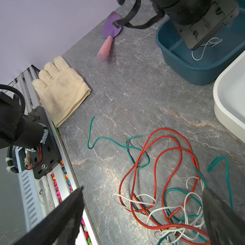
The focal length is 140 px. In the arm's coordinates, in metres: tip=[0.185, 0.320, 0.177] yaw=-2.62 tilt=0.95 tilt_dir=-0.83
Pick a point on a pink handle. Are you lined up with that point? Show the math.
Pink handle: at (105, 51)
Going straight down, the gripper lands at: (168, 191)
Offset right in the picture ~ -0.146 m
Offset up in the picture ~ 0.334 m
Picture right, in the arm's axes = (cos(yaw), sin(yaw)) = (cos(-2.62), sin(-2.62)) = (-0.867, -0.498)
Picture up, in the arm's axes = (-sin(yaw), cos(yaw)) = (0.498, -0.867)
Move = offset right * picture right + offset up * picture up = -0.146 * (-0.867, -0.498) + 0.334 * (0.498, -0.867) = (0.293, -0.217) m
New position = tip + move = (0.185, 0.320) + (0.293, -0.217) = (0.478, 0.103) m
Distance to move = sqrt(0.293**2 + (-0.217)**2) = 0.365 m
Lined up (within 0.02 m)? 0.365 >= 0.02, so no
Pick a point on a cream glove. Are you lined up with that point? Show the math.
Cream glove: at (61, 89)
Going straight down, the gripper lands at: (168, 191)
Offset right in the picture ~ -0.294 m
Offset up in the picture ~ 0.257 m
Picture right, in the arm's axes = (cos(yaw), sin(yaw)) = (cos(-2.62), sin(-2.62)) = (-0.867, -0.498)
Picture up, in the arm's axes = (-sin(yaw), cos(yaw)) = (0.498, -0.867)
Move = offset right * picture right + offset up * picture up = -0.294 * (-0.867, -0.498) + 0.257 * (0.498, -0.867) = (0.383, -0.076) m
New position = tip + move = (0.185, 0.320) + (0.383, -0.076) = (0.568, 0.244) m
Distance to move = sqrt(0.383**2 + (-0.076)**2) = 0.390 m
Lined up (within 0.02 m)? 0.390 >= 0.02, so no
